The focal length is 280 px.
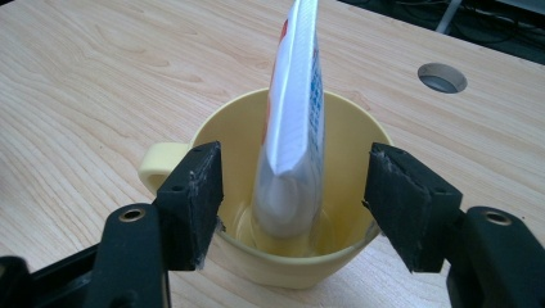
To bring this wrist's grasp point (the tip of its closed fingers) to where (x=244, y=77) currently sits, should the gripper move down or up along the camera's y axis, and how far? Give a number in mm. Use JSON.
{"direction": "up", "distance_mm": 88}

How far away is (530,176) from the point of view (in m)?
0.226

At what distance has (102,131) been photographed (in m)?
0.256

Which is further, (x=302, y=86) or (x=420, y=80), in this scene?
(x=420, y=80)

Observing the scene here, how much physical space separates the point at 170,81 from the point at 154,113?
0.047m

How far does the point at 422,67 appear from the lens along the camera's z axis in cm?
31.1

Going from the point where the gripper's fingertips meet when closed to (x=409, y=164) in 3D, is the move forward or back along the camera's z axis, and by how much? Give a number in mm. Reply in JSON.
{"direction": "back", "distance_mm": 30}

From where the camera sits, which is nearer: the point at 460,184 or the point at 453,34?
the point at 460,184

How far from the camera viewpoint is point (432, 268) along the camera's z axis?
0.074 m

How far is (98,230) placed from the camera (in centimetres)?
20.2

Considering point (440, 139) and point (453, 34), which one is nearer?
point (440, 139)

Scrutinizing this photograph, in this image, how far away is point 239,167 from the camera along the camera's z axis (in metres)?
0.162

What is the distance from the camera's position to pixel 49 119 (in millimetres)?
265

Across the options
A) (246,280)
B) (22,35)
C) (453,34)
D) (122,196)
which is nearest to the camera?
(246,280)

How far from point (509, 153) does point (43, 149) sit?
408 millimetres

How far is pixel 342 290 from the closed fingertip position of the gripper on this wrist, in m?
0.110

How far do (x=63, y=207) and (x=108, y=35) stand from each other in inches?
9.38

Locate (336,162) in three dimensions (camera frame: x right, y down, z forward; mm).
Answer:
(37, 5, 161)

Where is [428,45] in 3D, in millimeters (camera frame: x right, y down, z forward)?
(187, -129, 331)

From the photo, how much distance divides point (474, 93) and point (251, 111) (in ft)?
0.862

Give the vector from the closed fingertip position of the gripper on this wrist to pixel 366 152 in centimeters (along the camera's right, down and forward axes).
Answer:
(3.6, -0.7, 2.0)

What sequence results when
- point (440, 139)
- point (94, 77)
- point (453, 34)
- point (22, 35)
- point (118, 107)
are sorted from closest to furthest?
point (440, 139), point (118, 107), point (94, 77), point (22, 35), point (453, 34)

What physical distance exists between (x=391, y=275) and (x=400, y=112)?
0.154m

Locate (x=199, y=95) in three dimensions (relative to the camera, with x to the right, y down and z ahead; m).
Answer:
(-0.073, -0.059, 0.283)

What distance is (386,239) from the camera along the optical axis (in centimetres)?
19.6

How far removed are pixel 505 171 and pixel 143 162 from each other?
0.891 feet

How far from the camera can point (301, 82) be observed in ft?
0.213
